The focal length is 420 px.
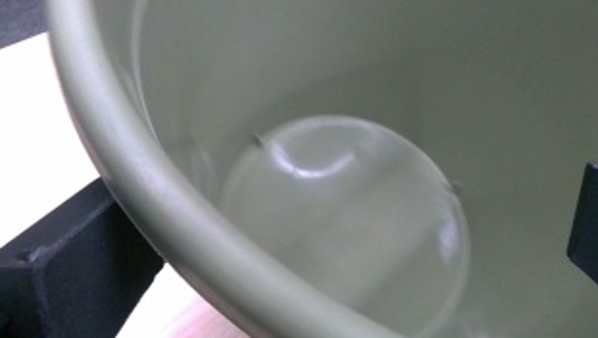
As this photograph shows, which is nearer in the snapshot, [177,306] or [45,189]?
[177,306]

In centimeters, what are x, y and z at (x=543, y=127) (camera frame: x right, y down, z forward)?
(11.0, -1.8, 17.8)

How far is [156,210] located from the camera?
0.07m

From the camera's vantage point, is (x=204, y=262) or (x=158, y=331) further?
(x=158, y=331)

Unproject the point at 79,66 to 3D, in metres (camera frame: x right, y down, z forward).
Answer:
(-0.038, -0.018, 0.075)

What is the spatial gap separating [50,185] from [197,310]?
12.7cm

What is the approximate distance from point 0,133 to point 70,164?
0.179ft

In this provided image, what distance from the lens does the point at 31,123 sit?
301mm

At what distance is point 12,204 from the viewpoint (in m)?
0.27

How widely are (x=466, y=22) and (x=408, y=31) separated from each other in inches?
1.04

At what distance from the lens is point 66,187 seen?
0.918 ft

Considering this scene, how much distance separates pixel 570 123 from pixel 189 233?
0.17m

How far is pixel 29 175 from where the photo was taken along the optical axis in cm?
28.2

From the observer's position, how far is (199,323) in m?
0.24

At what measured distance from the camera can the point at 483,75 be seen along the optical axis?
7.36 inches

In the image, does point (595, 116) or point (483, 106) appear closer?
point (595, 116)

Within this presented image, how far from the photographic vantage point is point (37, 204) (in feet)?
0.90

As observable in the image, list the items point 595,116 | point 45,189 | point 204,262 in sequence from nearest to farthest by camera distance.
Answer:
point 204,262 < point 595,116 < point 45,189

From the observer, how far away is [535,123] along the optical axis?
18.0 centimetres

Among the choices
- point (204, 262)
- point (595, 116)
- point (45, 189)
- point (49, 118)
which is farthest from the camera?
point (49, 118)

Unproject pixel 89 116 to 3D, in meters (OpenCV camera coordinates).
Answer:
(-0.034, -0.009, 0.071)

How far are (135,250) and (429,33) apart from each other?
16.1 centimetres

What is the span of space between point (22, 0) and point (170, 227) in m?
1.56
